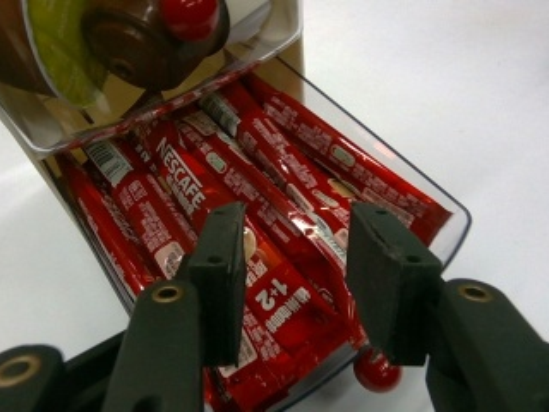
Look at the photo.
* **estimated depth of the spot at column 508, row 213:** 9 inches.
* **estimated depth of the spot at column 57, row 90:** 5 inches.
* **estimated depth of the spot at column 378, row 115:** 12 inches.
